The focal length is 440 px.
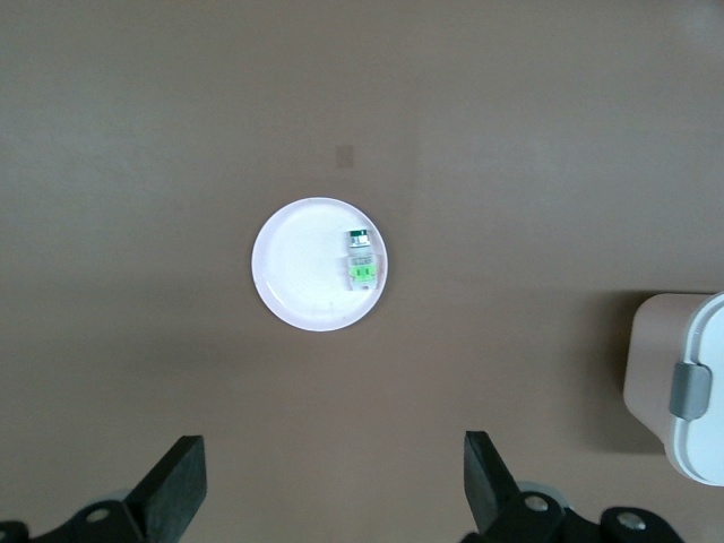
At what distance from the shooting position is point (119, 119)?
0.579 m

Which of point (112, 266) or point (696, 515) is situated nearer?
point (112, 266)

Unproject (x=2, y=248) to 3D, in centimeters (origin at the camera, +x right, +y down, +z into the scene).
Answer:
(-49.7, -3.8, 59.5)

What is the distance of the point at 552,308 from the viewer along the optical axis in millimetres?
634

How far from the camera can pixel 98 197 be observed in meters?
0.591

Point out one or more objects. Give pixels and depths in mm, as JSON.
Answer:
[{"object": "box", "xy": [690, 390], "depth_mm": 491}, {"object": "saucer", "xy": [296, 273], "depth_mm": 613}]

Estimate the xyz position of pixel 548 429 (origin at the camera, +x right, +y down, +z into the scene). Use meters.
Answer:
(0.276, 0.232, 0.659)

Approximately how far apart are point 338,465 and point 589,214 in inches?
20.35

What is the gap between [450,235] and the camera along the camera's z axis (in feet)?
2.018

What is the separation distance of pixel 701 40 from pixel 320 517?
868 millimetres

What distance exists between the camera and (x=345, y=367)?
2.083 feet

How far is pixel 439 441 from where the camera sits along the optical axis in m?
0.655

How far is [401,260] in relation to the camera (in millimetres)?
618

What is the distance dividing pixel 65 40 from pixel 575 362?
2.715 feet

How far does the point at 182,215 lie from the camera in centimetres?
59.8

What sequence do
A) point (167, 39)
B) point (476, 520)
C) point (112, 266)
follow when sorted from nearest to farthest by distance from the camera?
point (476, 520) → point (167, 39) → point (112, 266)

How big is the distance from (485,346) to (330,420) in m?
0.251

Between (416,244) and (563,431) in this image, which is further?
(563,431)
